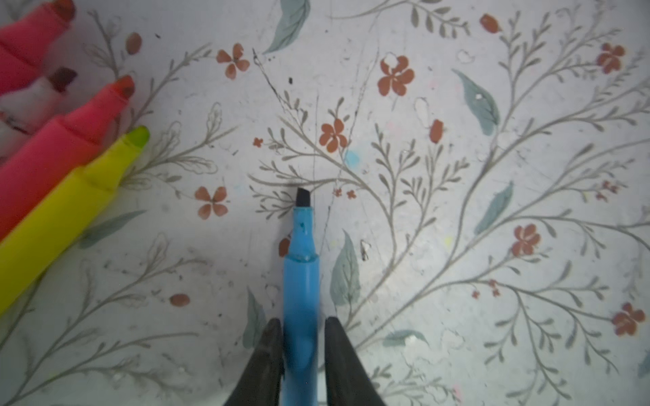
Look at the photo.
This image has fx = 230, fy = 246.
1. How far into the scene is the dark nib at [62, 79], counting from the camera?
around 82 millimeters
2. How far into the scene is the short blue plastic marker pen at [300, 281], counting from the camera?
around 89 millimeters
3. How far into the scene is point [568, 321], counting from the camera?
around 115 millimeters
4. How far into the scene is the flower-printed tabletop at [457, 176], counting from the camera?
around 104 millimeters
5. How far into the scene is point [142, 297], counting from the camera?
around 97 millimeters
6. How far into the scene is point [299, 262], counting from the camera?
around 89 millimeters
